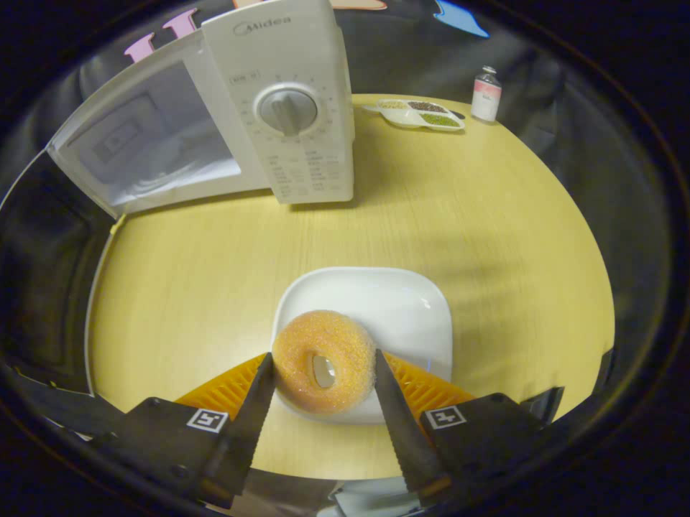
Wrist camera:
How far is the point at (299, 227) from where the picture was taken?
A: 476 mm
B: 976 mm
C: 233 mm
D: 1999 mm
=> C
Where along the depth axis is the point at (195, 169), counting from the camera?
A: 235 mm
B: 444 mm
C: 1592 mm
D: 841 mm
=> A
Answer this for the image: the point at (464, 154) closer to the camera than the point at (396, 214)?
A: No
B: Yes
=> A
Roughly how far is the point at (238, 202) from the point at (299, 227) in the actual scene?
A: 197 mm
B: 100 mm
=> B
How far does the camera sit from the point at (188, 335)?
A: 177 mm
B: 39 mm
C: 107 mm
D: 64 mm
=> A
